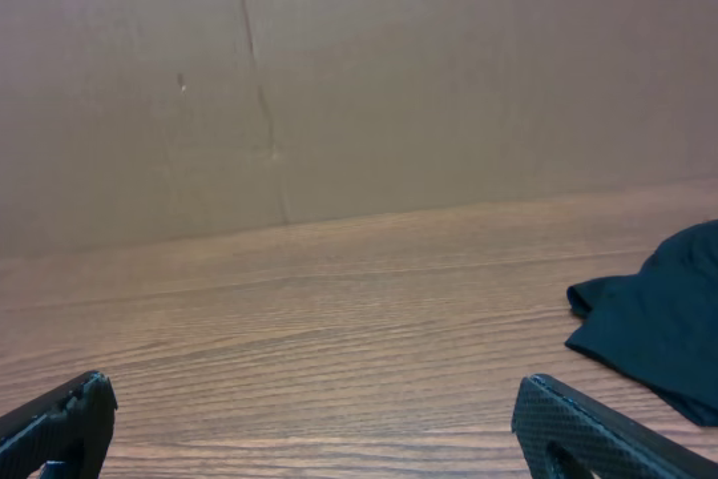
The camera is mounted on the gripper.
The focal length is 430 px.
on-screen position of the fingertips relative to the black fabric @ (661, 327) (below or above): Below.
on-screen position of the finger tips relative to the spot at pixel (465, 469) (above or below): Above.
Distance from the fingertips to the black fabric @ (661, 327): 14.3 in.
